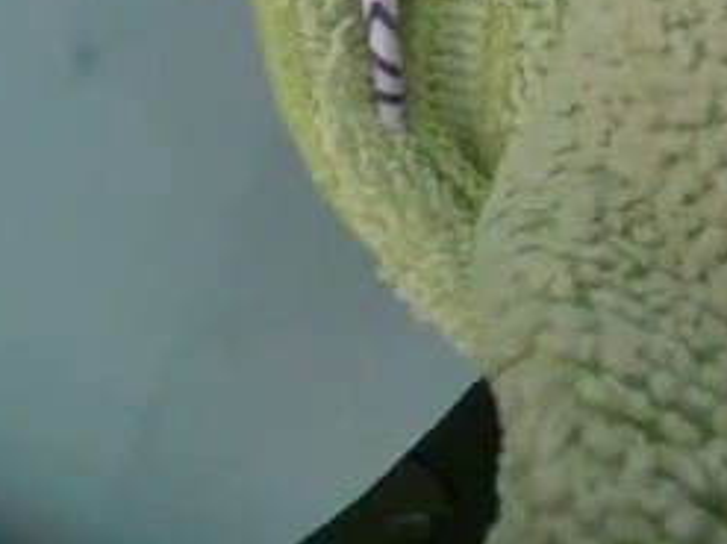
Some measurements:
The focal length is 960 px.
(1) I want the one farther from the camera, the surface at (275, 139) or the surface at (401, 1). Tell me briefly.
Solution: It would be the surface at (275, 139).
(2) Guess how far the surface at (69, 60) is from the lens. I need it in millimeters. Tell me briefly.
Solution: Maybe 154 mm.
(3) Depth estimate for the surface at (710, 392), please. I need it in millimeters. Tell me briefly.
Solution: Approximately 64 mm.
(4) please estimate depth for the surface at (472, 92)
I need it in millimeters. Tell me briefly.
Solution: Maybe 122 mm.
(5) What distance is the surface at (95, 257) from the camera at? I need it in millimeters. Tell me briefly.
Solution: Somewhere near 163 mm.
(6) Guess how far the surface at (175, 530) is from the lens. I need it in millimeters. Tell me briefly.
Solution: Roughly 175 mm.
